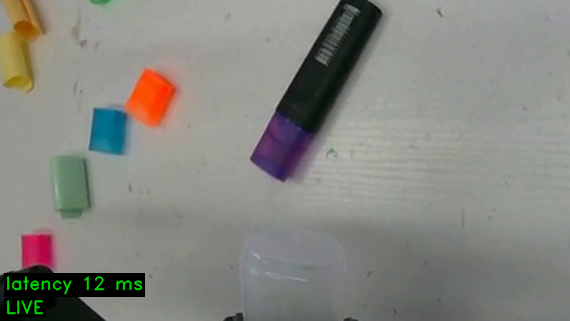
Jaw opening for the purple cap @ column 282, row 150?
roughly 1.0in
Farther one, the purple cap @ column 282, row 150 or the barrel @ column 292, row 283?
the purple cap
